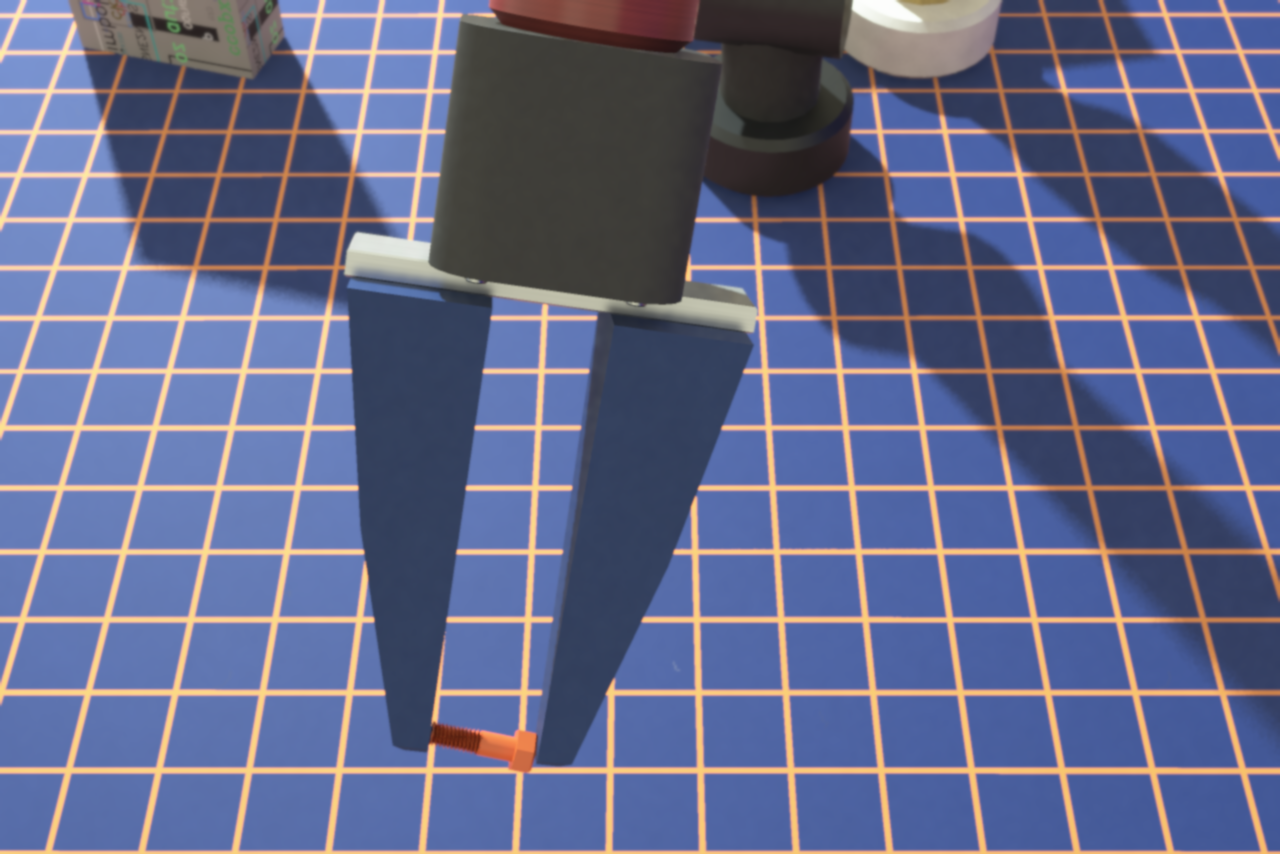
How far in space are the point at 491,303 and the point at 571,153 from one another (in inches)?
1.47

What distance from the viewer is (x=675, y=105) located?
336 mm

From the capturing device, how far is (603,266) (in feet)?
1.129

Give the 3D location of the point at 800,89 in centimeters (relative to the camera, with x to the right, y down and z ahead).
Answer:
(7.5, -15.7, 77.6)

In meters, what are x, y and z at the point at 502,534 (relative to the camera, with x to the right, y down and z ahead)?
(-0.055, 0.043, 0.671)

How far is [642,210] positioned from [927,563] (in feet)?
1.160

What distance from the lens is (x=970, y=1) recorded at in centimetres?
84.8

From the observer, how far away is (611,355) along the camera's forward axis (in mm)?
354

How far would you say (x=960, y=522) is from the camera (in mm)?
675

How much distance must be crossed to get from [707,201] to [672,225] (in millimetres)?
462

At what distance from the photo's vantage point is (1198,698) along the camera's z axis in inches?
24.44

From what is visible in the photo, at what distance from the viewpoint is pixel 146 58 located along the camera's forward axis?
2.866 feet

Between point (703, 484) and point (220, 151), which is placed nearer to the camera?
point (703, 484)

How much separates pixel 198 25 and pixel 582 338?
0.912 feet

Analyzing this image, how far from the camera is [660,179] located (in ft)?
1.116

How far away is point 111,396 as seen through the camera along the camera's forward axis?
720mm

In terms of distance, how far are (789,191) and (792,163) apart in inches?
0.68

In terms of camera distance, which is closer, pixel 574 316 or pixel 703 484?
pixel 703 484

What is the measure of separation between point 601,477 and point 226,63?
0.571m

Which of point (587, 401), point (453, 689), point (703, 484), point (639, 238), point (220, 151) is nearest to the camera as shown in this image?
point (639, 238)

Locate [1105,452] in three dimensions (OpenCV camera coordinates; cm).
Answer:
(19.5, 1.1, 69.9)

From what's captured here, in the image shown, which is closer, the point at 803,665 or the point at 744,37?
the point at 803,665

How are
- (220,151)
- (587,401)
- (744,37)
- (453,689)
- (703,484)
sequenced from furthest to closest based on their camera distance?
(220,151) > (744,37) > (703,484) > (453,689) > (587,401)
